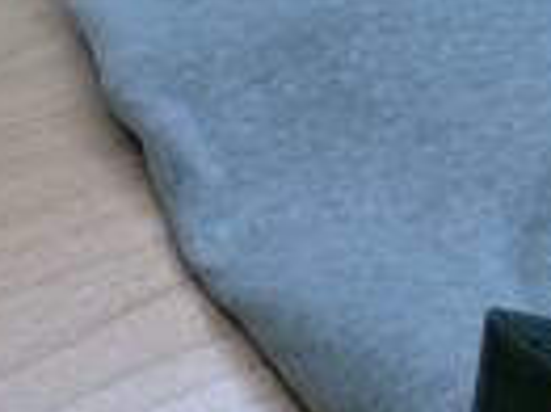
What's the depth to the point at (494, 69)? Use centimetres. 23.8 centimetres.
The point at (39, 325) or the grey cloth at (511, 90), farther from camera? The grey cloth at (511, 90).
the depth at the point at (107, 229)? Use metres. 0.197 metres.
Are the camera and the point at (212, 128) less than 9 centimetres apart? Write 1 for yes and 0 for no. 0
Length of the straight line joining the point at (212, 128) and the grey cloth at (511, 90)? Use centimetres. 7.6 centimetres.
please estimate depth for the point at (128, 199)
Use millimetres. 205 millimetres.
